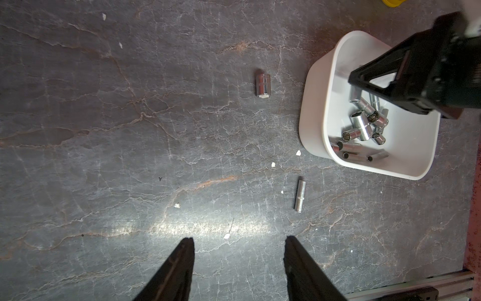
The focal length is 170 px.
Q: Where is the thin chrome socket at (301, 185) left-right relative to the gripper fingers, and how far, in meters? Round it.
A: My estimate is 0.10 m to the right.
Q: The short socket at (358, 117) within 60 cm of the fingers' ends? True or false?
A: True
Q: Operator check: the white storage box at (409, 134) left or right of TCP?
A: Pretty sure it's right.
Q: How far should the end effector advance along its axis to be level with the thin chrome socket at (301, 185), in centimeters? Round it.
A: Around 15 cm to go.
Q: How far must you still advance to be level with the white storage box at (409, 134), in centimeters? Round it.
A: 23 cm from the fingertips.
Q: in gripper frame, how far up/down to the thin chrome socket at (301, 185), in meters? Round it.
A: The gripper should go 0.08 m down.
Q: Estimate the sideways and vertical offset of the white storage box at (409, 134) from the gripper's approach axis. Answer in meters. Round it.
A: Move the gripper 0.32 m to the right and 0.03 m down.
